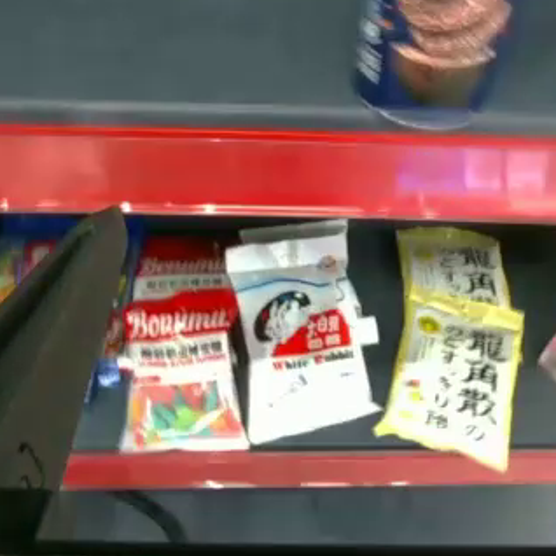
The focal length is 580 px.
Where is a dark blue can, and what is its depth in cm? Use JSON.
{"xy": [443, 20], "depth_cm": 22.3}
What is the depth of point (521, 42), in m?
0.300
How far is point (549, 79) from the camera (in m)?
0.278
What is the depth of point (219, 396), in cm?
59.4
